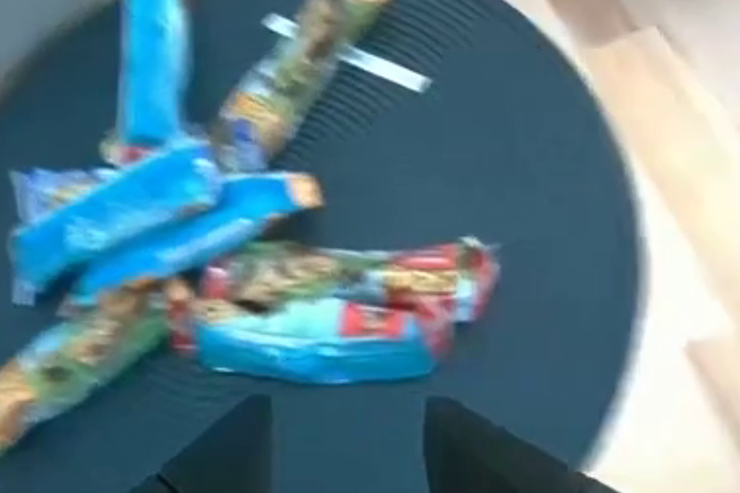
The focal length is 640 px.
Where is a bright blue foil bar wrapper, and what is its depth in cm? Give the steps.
Pixel: (165, 188)
Edge pixels: (94, 188), (122, 241)
Span in pixels = √((122 − 94)² + (241 − 188)²) = 60 px
True span ≈ 3.0 cm
Distance from the camera = focal length × true span ÷ span in pixels = 640 × 3.0 ÷ 60 = 32.0 cm
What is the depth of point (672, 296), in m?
0.271
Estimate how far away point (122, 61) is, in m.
0.377
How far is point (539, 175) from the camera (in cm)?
29.7
